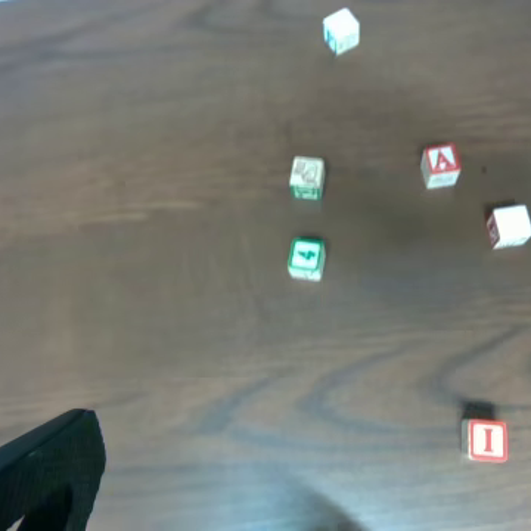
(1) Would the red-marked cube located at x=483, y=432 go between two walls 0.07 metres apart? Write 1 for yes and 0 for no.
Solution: 1
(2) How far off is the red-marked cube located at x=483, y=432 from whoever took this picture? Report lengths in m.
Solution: 0.390 metres.
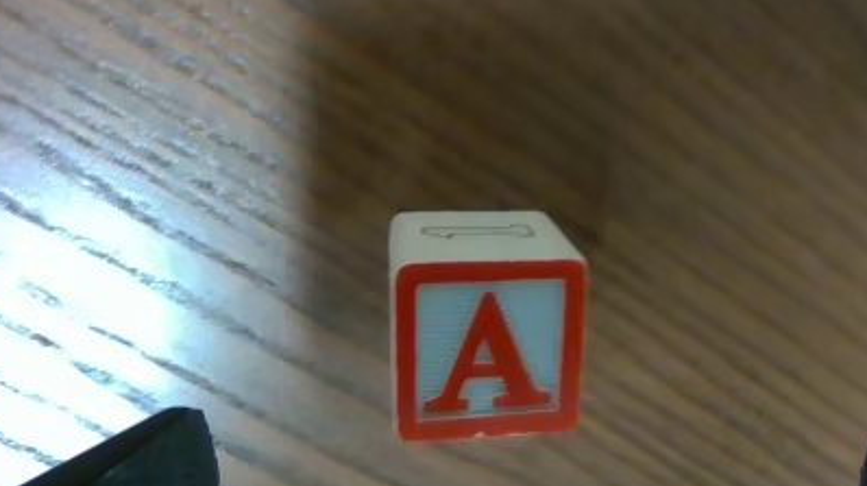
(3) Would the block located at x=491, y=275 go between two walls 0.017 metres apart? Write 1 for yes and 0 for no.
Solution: 0
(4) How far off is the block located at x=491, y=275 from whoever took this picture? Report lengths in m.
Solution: 0.106 metres.
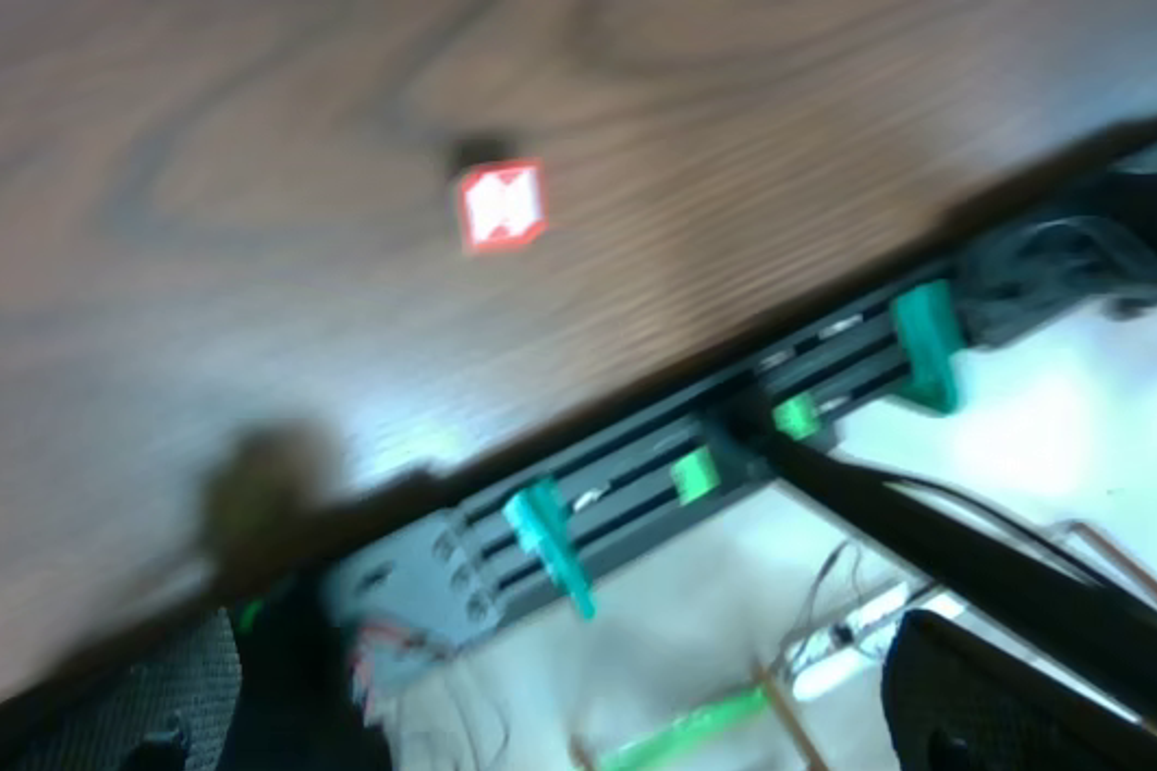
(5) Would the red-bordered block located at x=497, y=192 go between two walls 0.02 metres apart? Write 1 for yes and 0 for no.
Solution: 0
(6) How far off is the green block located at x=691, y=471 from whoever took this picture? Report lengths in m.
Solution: 0.363 metres.
